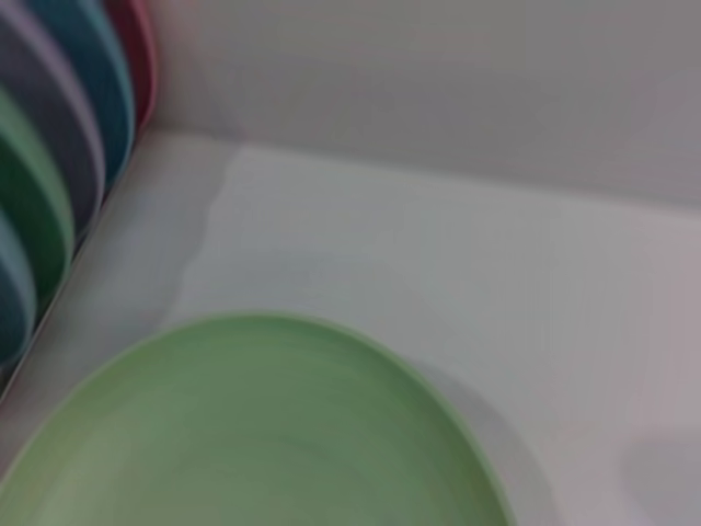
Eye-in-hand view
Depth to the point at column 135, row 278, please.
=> Roughly 353 millimeters
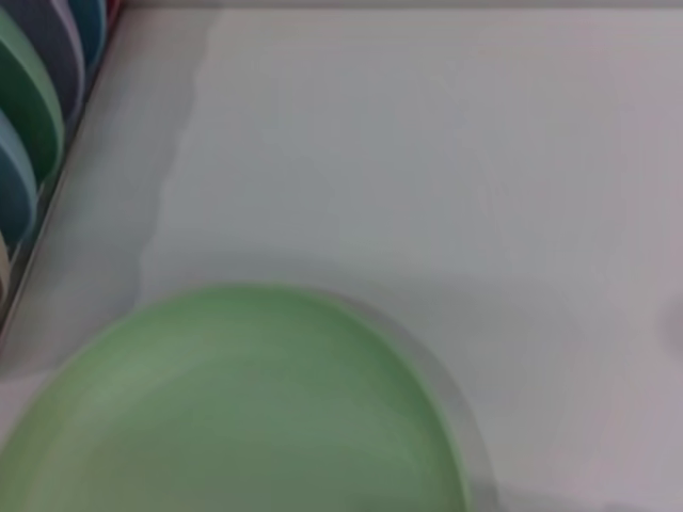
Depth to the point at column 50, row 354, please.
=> Roughly 320 millimeters
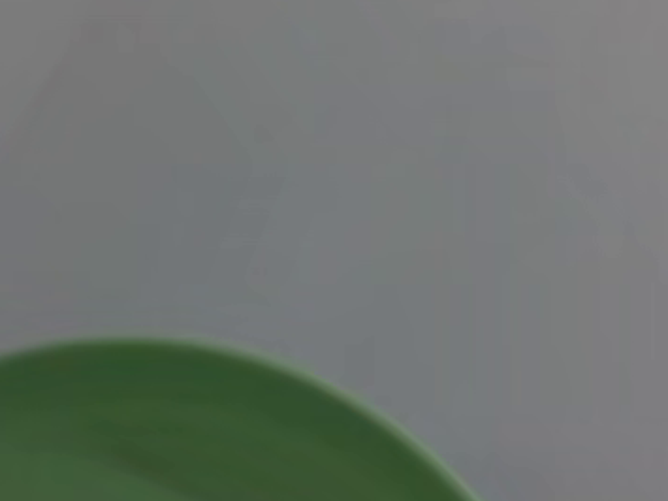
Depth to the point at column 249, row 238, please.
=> Roughly 513 millimeters
